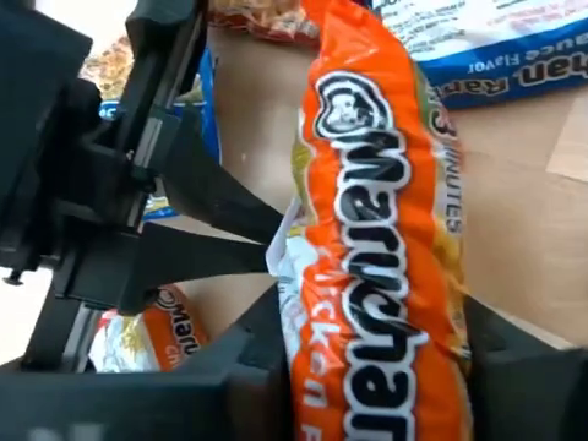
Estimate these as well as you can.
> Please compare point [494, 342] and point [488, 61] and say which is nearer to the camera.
point [494, 342]
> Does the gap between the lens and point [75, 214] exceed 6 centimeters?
yes
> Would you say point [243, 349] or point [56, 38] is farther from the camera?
point [56, 38]
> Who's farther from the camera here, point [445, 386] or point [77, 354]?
point [77, 354]
